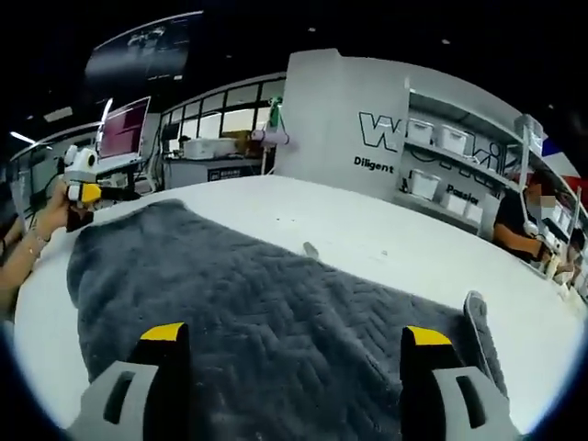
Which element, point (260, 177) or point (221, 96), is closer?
point (260, 177)

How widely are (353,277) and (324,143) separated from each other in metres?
2.535

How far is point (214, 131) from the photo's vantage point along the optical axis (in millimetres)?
3817

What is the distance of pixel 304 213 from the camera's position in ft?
1.617

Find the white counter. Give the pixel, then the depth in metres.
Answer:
(368, 243), 0.368 metres

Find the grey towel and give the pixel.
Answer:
(266,322)

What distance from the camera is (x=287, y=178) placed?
1034 millimetres

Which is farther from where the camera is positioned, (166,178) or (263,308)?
(166,178)

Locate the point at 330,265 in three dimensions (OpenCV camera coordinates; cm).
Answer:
(5.0, 4.3, 27.9)

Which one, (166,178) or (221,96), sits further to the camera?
(221,96)

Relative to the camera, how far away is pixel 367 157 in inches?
89.86

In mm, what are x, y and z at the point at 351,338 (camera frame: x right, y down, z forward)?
(52, 96, 160)

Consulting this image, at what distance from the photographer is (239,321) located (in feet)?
0.537

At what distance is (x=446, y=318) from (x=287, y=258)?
243mm

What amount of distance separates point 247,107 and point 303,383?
4261mm

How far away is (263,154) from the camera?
249.4 centimetres

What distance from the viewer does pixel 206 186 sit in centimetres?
68.8

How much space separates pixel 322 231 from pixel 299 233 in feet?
0.172

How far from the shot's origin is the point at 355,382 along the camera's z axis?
116 mm
